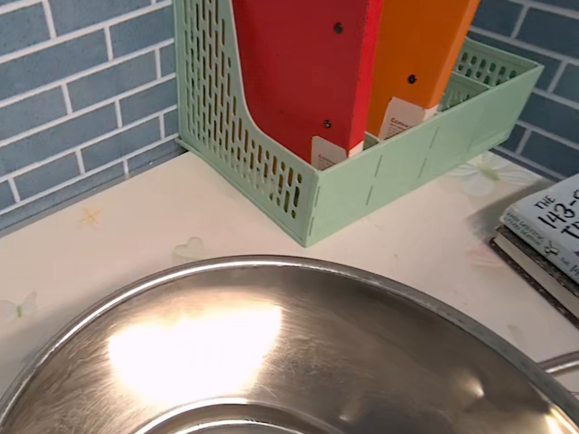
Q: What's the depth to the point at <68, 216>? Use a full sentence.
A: The distance between the lens and the point at <68, 216> is 0.503 m.
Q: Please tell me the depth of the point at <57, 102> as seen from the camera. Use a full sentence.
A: Judging by eye, the point at <57, 102> is 0.480 m from the camera.
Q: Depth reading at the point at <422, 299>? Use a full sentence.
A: The point at <422, 299> has a depth from the camera of 0.244 m.
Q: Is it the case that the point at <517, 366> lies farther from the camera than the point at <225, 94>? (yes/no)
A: No.
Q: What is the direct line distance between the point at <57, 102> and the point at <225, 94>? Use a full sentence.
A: Taking depth into account, the point at <57, 102> and the point at <225, 94> are 0.192 m apart.
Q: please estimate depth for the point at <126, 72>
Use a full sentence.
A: The point at <126, 72> sits 0.526 m from the camera.
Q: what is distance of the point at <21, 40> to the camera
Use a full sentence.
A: Looking through the camera, the point at <21, 40> is about 0.421 m away.
